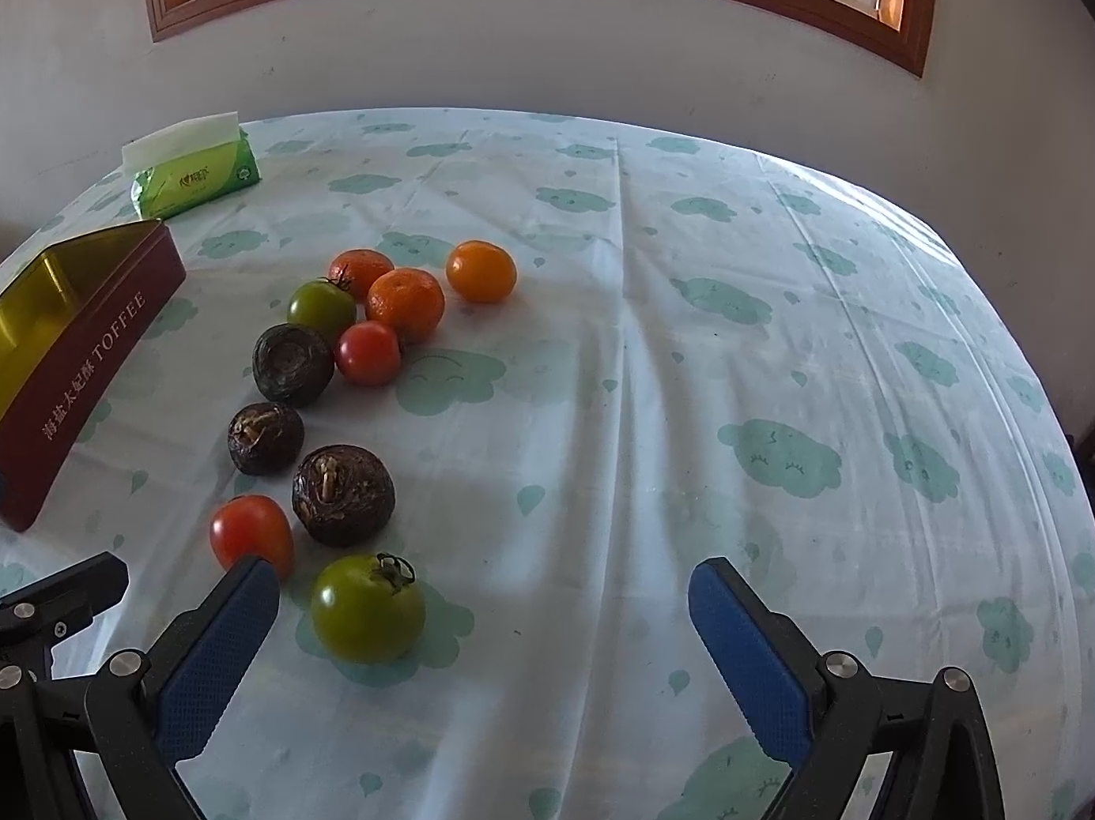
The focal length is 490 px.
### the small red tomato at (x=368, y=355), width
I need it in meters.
Maybe 0.031 meters.

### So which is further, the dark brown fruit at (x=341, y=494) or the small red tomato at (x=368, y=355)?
The small red tomato is deeper.

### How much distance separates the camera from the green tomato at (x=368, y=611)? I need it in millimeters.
Around 133 millimeters.

